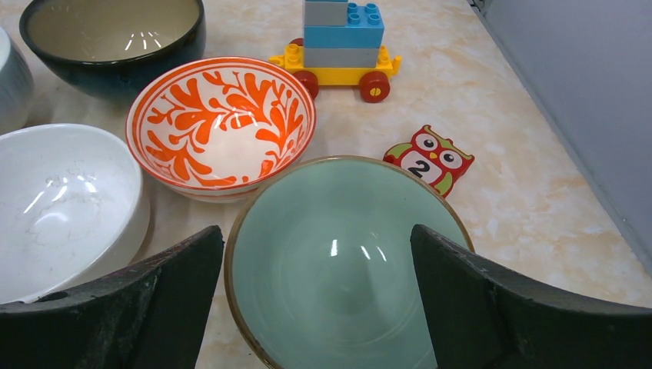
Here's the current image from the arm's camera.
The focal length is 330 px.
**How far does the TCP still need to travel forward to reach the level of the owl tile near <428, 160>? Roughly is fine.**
0.10m

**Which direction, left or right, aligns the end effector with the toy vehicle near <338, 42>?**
right

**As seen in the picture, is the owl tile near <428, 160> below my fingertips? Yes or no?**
no

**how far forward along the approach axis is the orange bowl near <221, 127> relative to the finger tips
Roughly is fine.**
0.12m

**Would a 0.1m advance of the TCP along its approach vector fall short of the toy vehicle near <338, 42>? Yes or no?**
yes

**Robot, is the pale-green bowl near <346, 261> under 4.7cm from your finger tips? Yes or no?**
no

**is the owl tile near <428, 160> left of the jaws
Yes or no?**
no

